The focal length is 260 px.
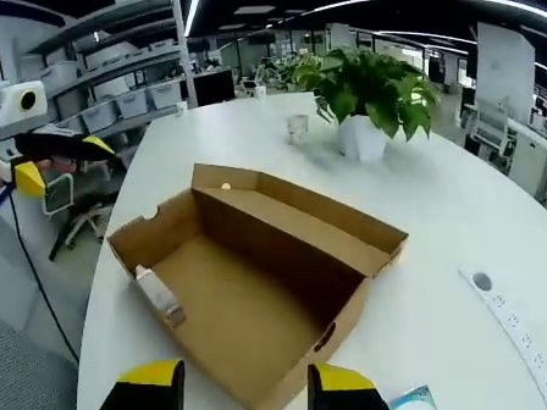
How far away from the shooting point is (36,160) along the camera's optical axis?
216 millimetres

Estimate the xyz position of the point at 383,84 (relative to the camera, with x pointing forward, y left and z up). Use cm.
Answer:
(50.6, -25.4, 28.1)

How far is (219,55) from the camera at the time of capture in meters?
5.741

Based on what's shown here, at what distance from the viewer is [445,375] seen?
7.70 inches

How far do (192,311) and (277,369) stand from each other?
5.15 inches

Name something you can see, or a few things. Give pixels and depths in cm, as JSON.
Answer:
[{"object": "white table", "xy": [429, 297], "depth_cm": 29.1}, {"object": "shoe box", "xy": [264, 284], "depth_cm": 32.4}]

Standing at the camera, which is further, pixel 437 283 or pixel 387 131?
pixel 387 131

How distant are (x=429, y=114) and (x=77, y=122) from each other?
2.387 meters

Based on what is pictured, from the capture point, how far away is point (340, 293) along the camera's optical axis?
25.1cm

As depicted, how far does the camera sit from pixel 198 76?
231.9 centimetres

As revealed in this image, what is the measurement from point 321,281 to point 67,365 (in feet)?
1.178

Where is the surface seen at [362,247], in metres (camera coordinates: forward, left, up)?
(0.336, -0.122, -0.054)

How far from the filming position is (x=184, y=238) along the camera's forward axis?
399mm

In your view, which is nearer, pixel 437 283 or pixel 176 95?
pixel 437 283

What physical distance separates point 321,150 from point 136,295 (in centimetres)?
59.6

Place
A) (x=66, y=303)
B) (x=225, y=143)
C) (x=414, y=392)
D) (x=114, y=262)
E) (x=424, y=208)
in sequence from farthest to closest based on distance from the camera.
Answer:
1. (x=225, y=143)
2. (x=424, y=208)
3. (x=114, y=262)
4. (x=66, y=303)
5. (x=414, y=392)

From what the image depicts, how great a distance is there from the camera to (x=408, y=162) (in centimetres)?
65.5

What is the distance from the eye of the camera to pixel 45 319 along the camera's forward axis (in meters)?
0.223
